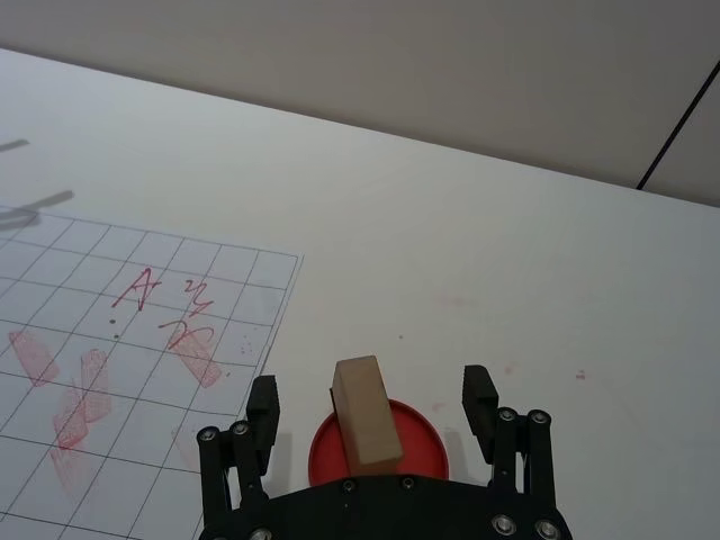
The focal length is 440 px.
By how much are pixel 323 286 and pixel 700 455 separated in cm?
22.6

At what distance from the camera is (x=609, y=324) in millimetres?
284

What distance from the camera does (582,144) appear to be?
15.86 inches

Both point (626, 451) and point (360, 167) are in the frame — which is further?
point (360, 167)

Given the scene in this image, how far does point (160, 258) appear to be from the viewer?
27.5 cm

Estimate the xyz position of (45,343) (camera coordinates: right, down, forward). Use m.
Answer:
(-0.165, 0.038, 0.228)

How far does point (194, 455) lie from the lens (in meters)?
0.200

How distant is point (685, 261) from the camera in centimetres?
33.2

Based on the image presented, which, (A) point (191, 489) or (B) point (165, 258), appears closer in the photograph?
(A) point (191, 489)

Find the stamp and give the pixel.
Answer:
(368, 420)

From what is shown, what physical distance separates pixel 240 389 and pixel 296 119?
26.0 cm

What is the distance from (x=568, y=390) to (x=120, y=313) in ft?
0.838

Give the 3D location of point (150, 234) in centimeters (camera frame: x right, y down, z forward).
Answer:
(-13.8, -2.3, 28.6)

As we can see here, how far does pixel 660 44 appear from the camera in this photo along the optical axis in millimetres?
339

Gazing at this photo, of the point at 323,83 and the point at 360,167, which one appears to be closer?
the point at 360,167

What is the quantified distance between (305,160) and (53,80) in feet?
0.800

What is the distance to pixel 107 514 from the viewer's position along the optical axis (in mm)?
181

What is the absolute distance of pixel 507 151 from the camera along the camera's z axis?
16.35 inches
